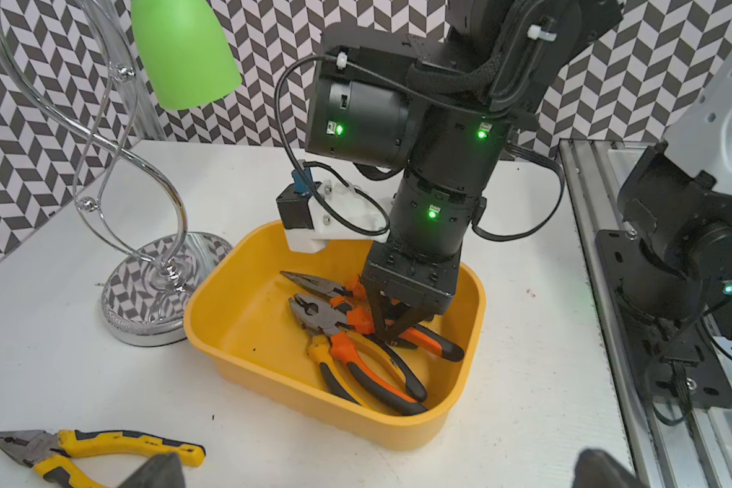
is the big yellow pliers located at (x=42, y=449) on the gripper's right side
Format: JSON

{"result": false}

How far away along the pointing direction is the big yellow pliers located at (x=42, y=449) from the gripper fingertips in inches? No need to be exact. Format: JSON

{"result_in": 6}

